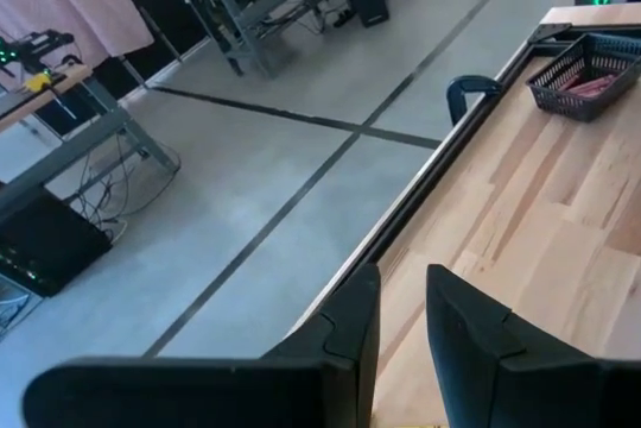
Input: Would a ruler show the dark basket as wider than 12 centimeters?
Output: yes
Input: Estimate the camera's range to the dark basket. Use cm.
Output: about 61.8 centimeters
